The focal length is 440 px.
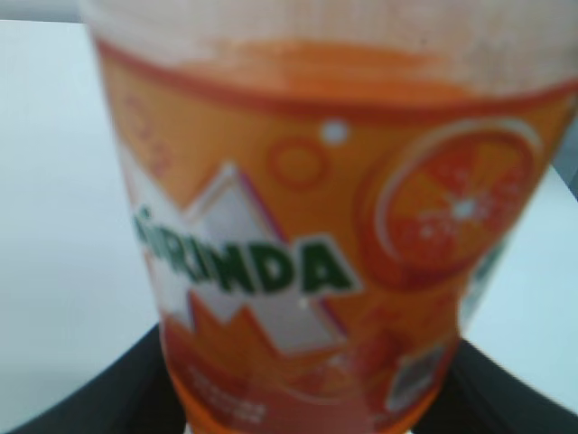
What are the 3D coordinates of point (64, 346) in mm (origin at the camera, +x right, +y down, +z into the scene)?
(-94, 60, 187)

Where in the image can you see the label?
[308, 225]

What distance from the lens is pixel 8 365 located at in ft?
0.587

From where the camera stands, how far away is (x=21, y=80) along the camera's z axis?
1.206 ft

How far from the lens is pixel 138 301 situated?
20.8cm

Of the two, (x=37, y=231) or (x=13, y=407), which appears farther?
(x=37, y=231)

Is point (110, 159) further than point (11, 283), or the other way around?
point (110, 159)

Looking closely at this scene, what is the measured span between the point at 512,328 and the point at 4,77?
1.344 feet

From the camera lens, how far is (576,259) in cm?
24.2

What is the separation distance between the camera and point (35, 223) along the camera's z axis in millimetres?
244

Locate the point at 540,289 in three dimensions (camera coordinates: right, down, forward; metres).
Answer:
(0.126, 0.044, 0.225)

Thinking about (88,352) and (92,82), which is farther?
(92,82)

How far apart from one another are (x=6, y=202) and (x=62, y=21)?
1.069 ft

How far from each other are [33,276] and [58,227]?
0.035 meters

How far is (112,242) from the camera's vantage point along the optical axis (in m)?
0.236

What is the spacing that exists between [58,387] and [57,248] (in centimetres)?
8.1

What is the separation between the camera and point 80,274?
218mm

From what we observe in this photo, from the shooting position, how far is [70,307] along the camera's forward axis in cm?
20.3
